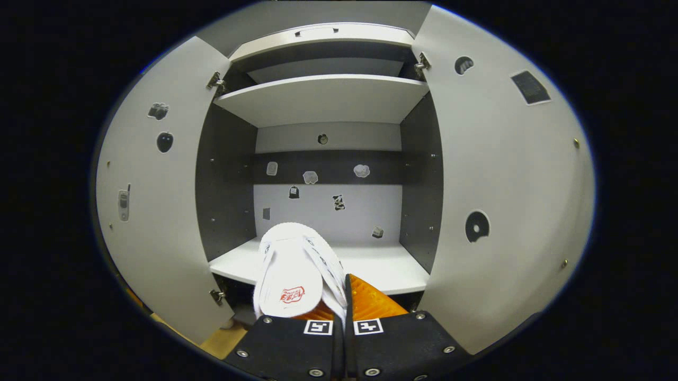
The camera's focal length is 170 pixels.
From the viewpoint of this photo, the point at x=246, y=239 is 48.0 centimetres away.
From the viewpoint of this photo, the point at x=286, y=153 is 54.7 centimetres away.
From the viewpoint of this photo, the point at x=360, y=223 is 56.4 centimetres away.
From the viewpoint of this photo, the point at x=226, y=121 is 33.6 centimetres away.
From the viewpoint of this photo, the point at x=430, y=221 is 31.5 centimetres away.
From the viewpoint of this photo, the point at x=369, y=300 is 9.0 centimetres away.
